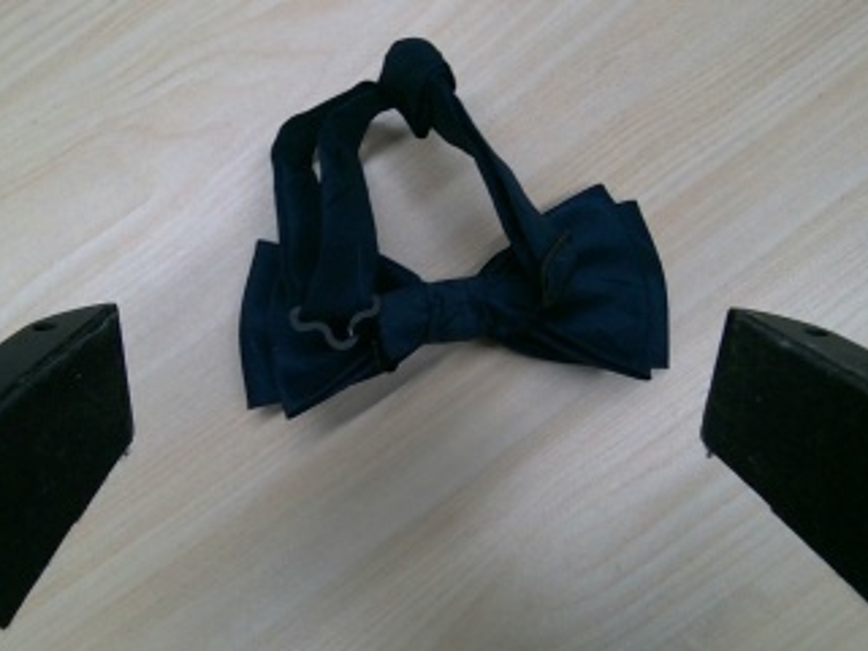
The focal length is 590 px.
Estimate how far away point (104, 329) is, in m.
0.086
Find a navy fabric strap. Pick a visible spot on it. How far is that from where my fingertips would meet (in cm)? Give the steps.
Where the fingertips would meet: pixel (429, 336), depth ≈ 11.2 cm
Navy fabric strap: pixel (562, 297), depth ≈ 15.3 cm
Ahead = object depth - fingertip depth = 15.3 - 11.2 = 4.1 cm
Right of the fingertips ≈ 3.8 cm
Down from the fingertips ≈ -0.9 cm
Distance = √(ahead² + right² + down²) = √(4.1² + 3.8² + (-0.9)²) = 5.7 cm
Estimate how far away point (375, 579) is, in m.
0.161
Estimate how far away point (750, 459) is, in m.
0.086
